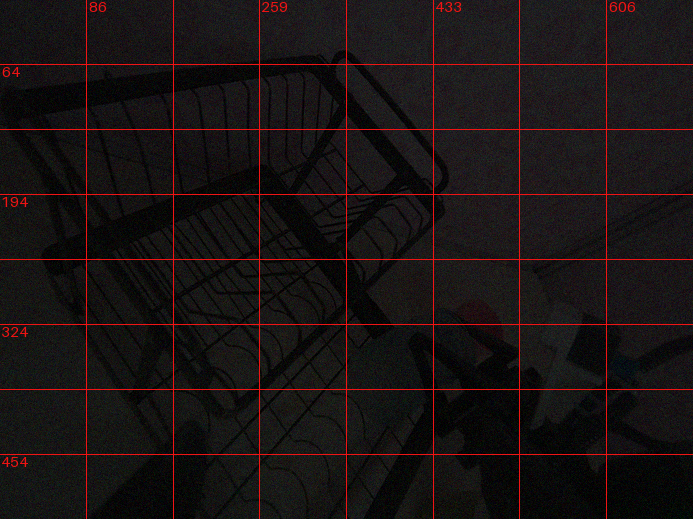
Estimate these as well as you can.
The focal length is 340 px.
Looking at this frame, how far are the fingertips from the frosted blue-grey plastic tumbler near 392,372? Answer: 25.6 cm
